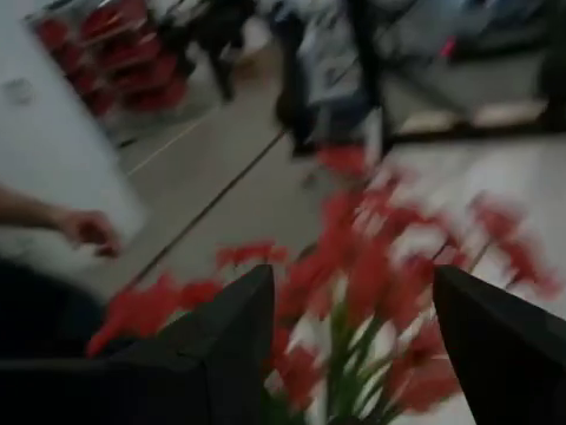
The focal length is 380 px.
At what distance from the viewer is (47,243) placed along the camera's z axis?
8.736 ft

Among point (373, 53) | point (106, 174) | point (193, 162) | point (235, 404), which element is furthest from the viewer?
point (193, 162)

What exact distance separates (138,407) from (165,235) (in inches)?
113.28

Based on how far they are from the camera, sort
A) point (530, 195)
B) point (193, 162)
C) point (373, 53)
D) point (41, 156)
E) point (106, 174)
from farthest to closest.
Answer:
point (193, 162)
point (106, 174)
point (41, 156)
point (373, 53)
point (530, 195)

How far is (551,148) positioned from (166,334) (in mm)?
852

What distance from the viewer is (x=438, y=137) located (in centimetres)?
86.8

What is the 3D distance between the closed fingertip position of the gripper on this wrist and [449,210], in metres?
0.625

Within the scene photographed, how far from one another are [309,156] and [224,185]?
2.111 metres

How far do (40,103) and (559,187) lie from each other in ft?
8.486

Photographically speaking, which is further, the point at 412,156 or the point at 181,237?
the point at 181,237

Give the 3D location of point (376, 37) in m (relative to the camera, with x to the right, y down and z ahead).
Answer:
(0.194, -0.362, 0.777)

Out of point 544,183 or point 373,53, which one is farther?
point 373,53

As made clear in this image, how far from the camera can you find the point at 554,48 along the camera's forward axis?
663 mm

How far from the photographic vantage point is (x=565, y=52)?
651mm

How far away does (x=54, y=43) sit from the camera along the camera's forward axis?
12.931ft

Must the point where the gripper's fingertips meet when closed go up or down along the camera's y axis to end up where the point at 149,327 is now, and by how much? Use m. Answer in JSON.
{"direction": "down", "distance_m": 0.039}

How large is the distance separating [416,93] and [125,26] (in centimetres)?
408.1

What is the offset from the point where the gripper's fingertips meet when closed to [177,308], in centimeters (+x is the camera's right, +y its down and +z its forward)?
(-7.5, 3.0, 9.6)

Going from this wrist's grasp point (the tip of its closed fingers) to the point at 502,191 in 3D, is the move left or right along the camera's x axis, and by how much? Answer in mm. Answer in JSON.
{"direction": "right", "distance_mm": 375}

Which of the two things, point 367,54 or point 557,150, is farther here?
point 367,54

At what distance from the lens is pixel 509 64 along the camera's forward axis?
3.648 ft

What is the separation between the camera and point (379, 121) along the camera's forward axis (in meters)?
0.864

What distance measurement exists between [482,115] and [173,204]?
2661mm

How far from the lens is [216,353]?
64mm

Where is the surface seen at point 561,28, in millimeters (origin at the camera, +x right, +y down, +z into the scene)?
(520, -343, 664)

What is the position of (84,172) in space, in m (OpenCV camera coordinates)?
(-1.266, -0.253, 2.587)

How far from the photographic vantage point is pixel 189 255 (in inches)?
97.70
